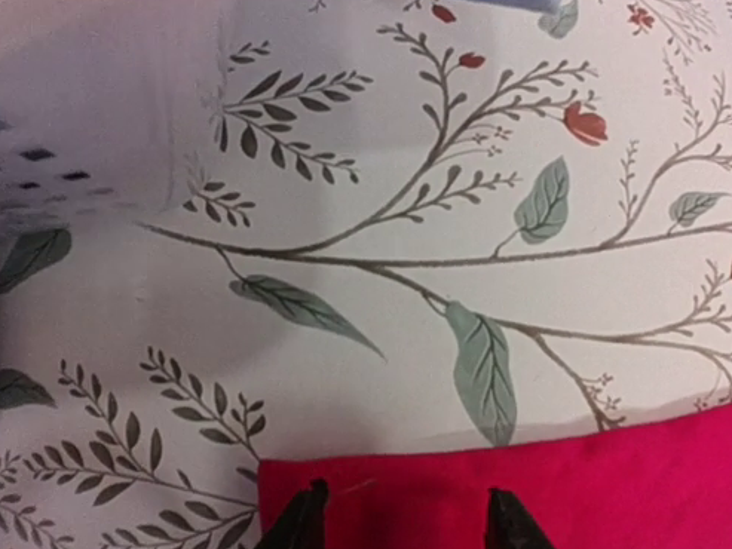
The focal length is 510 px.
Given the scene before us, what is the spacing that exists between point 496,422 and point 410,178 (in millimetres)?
69

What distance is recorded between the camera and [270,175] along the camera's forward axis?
5.35 inches

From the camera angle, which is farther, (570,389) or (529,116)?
(529,116)

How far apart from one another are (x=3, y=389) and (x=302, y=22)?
146 millimetres

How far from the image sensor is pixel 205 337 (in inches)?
4.76

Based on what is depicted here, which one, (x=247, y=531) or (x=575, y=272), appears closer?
(x=247, y=531)

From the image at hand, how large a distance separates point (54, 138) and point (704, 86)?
0.21m

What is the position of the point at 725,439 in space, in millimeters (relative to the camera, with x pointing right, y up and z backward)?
(102, -49, -115)

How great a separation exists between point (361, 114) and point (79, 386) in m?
0.11

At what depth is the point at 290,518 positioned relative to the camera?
0.08m

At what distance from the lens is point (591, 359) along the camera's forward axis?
12.3 centimetres

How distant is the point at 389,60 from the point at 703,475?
0.515ft

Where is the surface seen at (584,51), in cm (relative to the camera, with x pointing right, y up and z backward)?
(7.8, 8.1, -15.8)

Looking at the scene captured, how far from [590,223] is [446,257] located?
4.5cm

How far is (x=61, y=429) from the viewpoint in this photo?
11.1 centimetres

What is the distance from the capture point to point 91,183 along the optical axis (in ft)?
0.28

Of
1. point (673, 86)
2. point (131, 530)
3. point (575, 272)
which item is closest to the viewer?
point (131, 530)

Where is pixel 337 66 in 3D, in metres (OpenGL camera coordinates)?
(-0.009, 0.065, -0.149)

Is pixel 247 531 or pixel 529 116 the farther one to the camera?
pixel 529 116

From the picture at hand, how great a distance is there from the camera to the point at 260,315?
123 millimetres

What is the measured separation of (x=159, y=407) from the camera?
0.12 m

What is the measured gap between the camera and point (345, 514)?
4.27 inches

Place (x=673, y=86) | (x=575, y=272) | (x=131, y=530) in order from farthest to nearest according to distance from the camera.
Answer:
(x=673, y=86)
(x=575, y=272)
(x=131, y=530)
